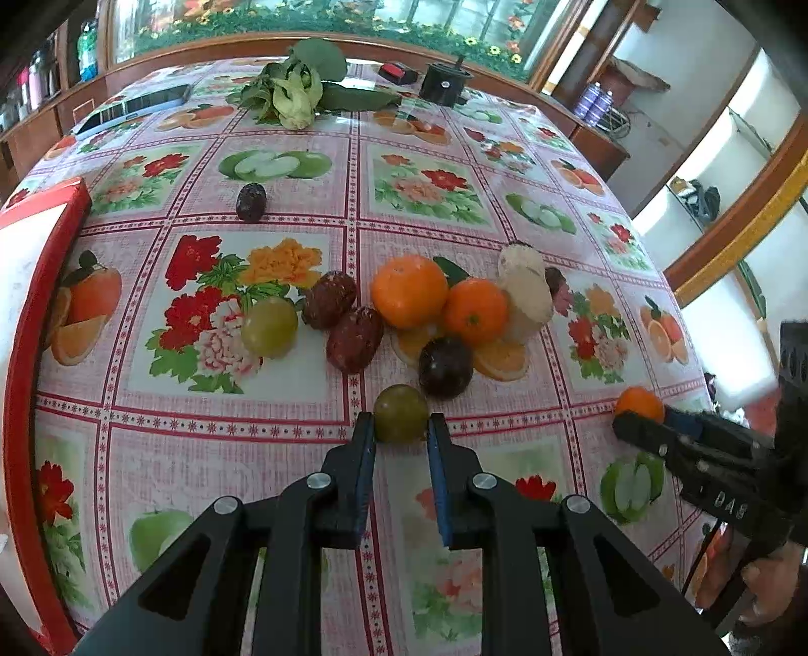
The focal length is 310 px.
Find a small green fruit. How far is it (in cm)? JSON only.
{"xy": [401, 414], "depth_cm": 11.2}
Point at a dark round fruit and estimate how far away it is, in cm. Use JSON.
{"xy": [445, 367], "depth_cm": 13.1}
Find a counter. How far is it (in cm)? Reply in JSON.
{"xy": [283, 419], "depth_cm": 11.9}
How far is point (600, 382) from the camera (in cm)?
18.0
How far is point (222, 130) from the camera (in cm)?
20.2
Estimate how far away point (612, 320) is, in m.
0.215
